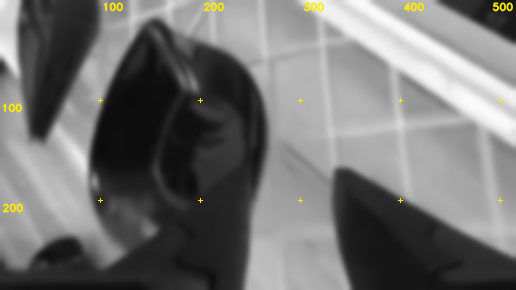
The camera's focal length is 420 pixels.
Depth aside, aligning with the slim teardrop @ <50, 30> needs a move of 10.9 cm to the left and 2.1 cm up.
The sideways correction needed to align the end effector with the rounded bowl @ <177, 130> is 4.0 cm to the left.
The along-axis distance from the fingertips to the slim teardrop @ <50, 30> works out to 10.9 cm.
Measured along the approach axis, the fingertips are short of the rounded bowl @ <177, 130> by 5.6 cm.
